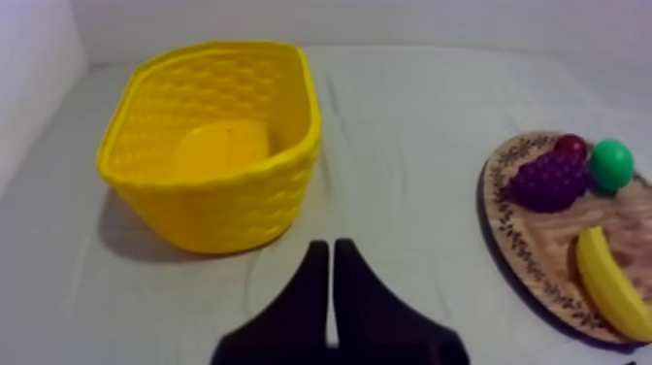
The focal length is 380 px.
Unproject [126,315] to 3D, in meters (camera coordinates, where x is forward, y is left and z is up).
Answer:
(0.301, 0.187, -0.122)

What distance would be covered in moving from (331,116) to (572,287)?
384 millimetres

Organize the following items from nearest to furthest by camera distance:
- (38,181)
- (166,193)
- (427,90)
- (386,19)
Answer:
(166,193), (38,181), (427,90), (386,19)

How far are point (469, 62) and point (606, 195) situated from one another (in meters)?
0.39

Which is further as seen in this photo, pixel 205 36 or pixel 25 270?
pixel 205 36

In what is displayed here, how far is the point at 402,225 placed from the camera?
1.257 ft

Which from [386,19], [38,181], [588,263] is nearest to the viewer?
[588,263]

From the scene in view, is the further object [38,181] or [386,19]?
[386,19]

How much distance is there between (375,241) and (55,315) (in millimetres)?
341

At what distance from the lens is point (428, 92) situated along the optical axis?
57.9 centimetres

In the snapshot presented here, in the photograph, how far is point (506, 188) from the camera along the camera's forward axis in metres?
0.40

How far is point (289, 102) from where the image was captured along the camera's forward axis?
1.353 ft

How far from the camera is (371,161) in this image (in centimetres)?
45.6

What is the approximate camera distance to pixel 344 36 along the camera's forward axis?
685mm

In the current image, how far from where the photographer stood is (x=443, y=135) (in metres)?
0.50

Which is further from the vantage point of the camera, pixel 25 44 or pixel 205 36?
pixel 205 36

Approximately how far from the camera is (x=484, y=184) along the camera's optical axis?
408 millimetres

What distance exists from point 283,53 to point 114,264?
0.30 metres

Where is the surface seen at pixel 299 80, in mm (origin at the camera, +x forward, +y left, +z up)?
(374, 27, 108)

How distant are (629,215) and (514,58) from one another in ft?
1.50

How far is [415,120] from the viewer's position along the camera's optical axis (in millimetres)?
521

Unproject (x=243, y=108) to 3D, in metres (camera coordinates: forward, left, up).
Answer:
(0.474, 0.107, 0.100)

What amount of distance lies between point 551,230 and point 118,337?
0.46 meters
